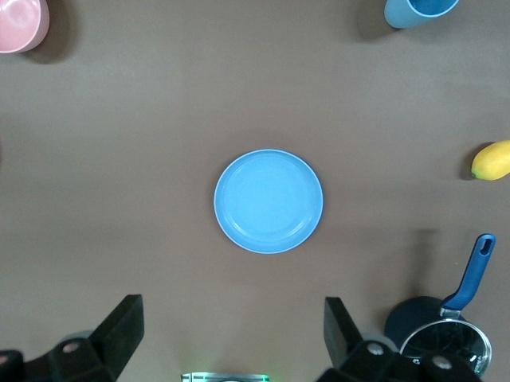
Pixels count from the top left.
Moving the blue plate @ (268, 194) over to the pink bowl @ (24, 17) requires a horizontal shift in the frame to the left.
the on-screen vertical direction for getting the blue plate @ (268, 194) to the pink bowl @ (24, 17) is up
